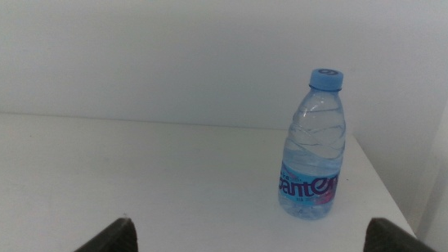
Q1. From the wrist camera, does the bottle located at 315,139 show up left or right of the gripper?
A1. Right, that's it.

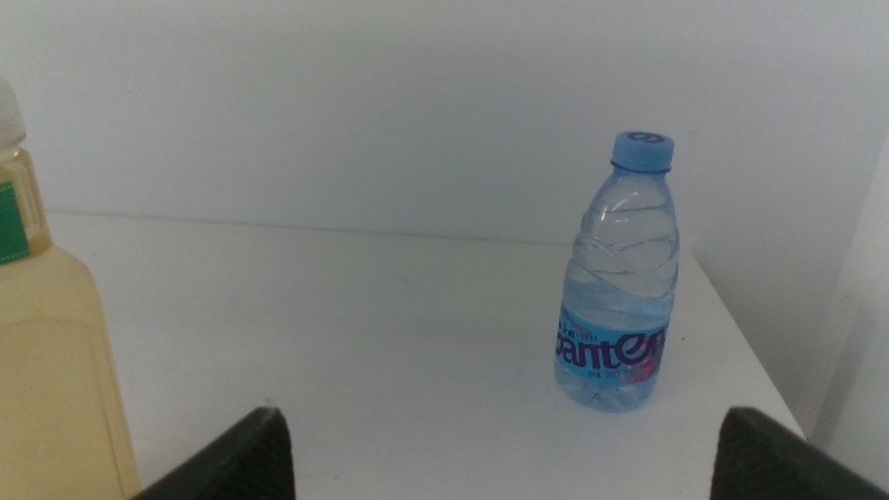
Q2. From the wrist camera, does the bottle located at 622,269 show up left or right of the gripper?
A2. Right, that's it.

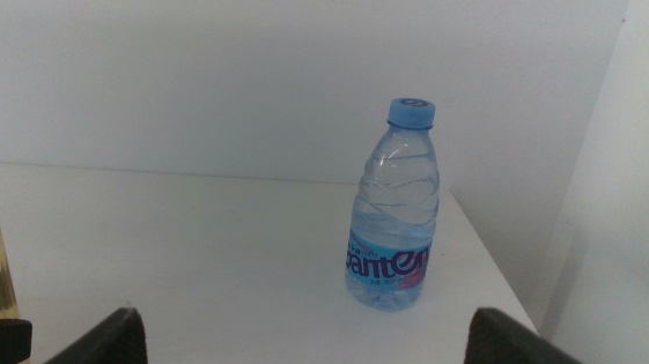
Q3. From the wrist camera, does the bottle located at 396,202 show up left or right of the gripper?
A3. Right, that's it.

